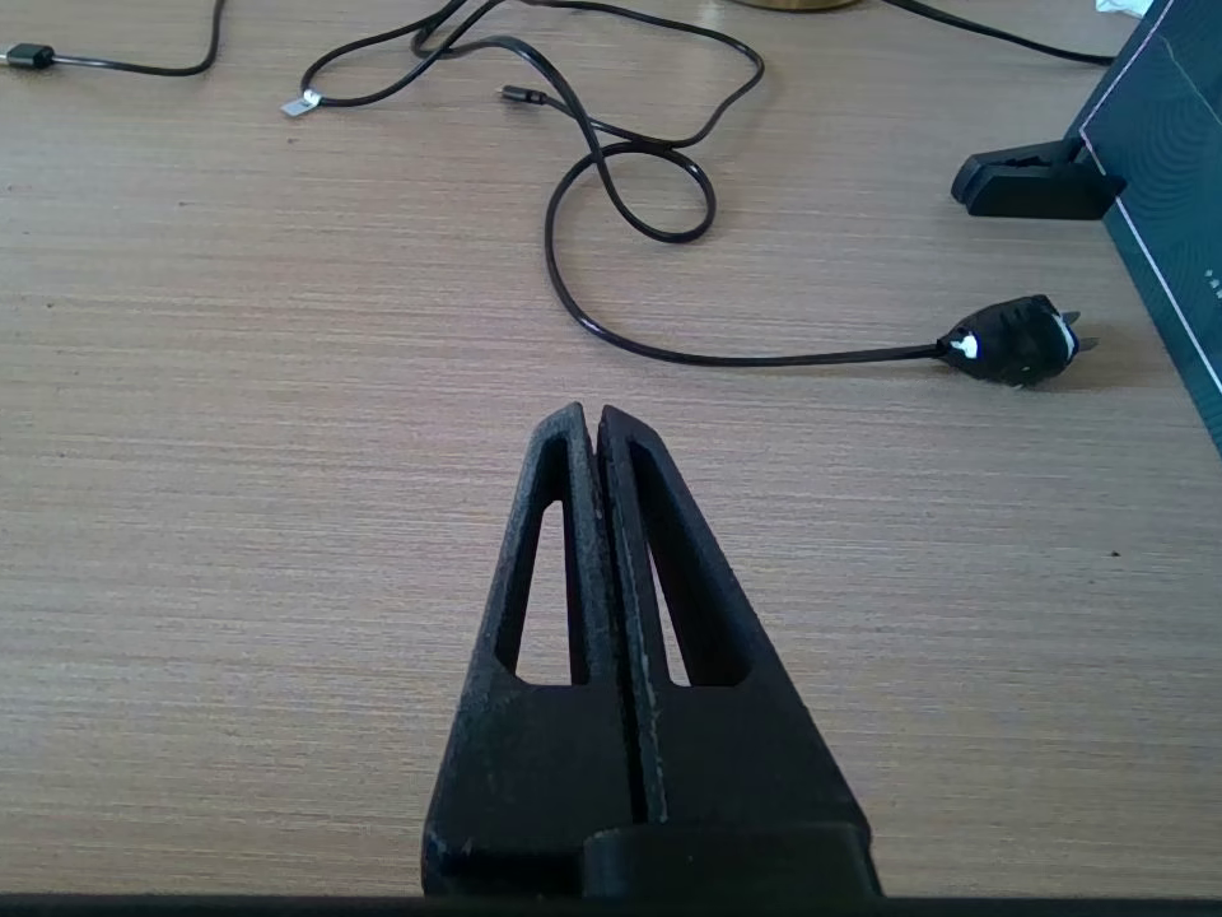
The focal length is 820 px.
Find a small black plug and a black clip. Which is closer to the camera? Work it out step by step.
Small black plug: at (1010, 345), depth ~ 33.3 cm
Black clip: at (1032, 182), depth ~ 39.0 cm
Comparison: 33.3 < 39.0
Closer: small black plug
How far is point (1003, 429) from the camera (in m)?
0.335
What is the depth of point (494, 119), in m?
0.422
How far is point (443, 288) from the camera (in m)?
0.358
